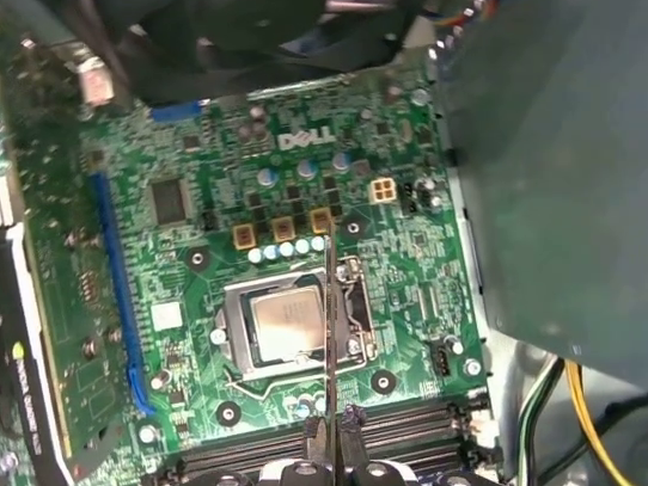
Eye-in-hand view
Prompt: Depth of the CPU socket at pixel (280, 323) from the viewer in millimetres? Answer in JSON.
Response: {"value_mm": 219}

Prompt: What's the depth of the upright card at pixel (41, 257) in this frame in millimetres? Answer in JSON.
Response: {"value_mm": 152}

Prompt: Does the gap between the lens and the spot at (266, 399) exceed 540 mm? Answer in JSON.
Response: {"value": false}

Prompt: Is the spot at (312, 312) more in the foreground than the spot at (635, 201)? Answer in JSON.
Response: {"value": false}

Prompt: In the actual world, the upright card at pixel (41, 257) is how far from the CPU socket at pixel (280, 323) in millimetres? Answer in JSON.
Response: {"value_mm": 104}

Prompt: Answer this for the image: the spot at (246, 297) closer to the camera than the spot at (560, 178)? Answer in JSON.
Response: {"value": false}

